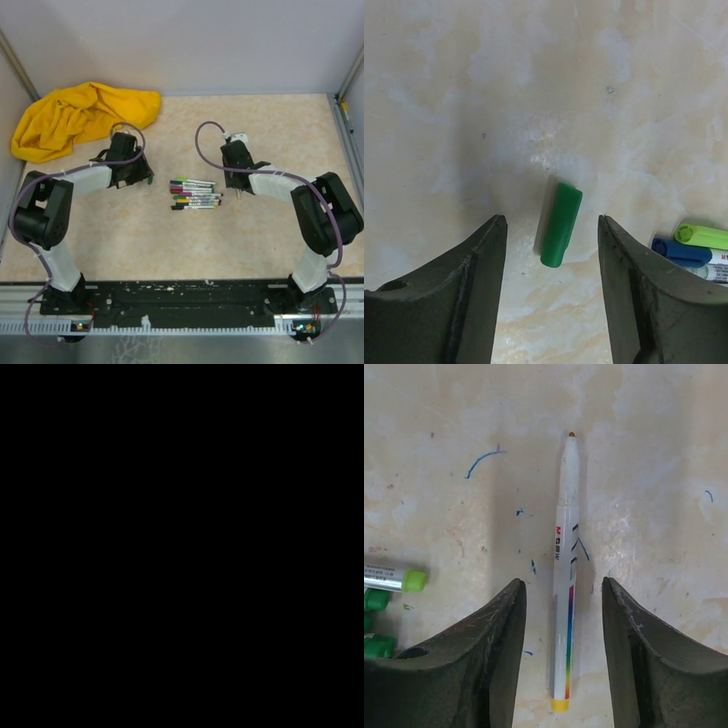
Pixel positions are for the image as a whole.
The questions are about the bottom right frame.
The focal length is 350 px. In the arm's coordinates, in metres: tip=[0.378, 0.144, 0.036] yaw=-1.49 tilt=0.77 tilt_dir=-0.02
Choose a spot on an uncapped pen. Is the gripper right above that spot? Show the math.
Uncapped pen: pixel (565, 575)
Spot straight below the gripper: (561, 577)
Error right in the image ≈ 0.002 m
Error up in the image ≈ 0.001 m
Image right, in the arm's axes = (cos(yaw), sin(yaw)) = (cos(-1.49), sin(-1.49)) = (0.081, -0.997)
Image up, in the arm's axes = (-sin(yaw), cos(yaw)) = (0.997, 0.081)
Move = error right · image right + error up · image up = 0.002 · (0.081, -0.997) + 0.001 · (0.997, 0.081) = (0.001, -0.002) m
Goal = tip + move = (0.378, 0.144) + (0.001, -0.002) = (0.379, 0.142) m
Distance to move = √(0.001² + (-0.002)²) = 0.002 m
Lined up (within 0.02 m)? 0.002 < 0.02, so yes
